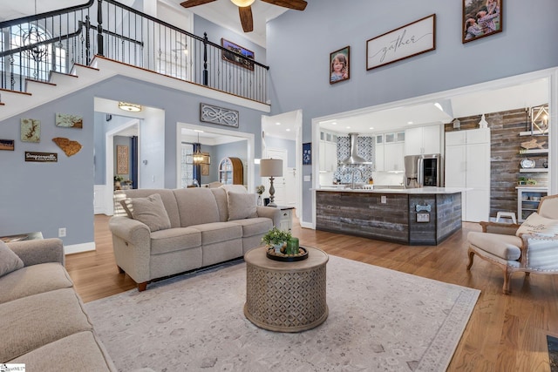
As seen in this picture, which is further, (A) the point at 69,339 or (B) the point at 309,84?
(B) the point at 309,84

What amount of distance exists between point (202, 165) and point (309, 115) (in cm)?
570

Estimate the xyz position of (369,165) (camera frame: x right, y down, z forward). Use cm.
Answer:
(291, -65, 838)

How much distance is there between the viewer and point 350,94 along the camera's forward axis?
16.8 ft

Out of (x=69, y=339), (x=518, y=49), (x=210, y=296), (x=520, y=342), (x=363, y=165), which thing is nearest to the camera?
(x=69, y=339)

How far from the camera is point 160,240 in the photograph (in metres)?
2.55

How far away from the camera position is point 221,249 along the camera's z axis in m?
3.04

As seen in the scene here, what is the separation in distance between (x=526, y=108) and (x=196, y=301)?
7.75 metres

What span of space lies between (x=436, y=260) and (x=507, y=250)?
1046 millimetres

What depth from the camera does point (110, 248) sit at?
13.1ft

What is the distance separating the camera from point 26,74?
7.00m

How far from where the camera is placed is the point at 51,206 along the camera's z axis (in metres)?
3.56

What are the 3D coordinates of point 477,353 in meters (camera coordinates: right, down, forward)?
(1.24, 1.04, 1.62)

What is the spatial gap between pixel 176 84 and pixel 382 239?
15.3 feet

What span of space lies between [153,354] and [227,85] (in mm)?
6575

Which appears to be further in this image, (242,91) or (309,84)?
(242,91)

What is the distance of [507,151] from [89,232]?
8.62 metres

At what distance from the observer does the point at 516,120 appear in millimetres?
5977

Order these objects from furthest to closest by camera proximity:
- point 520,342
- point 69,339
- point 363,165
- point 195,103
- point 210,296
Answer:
point 363,165 > point 195,103 > point 210,296 > point 520,342 > point 69,339

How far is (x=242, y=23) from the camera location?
4324 mm

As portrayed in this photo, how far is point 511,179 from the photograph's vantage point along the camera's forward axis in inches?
237

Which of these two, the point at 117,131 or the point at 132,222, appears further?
the point at 117,131

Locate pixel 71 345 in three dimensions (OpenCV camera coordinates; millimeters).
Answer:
(-710, 547, 891)
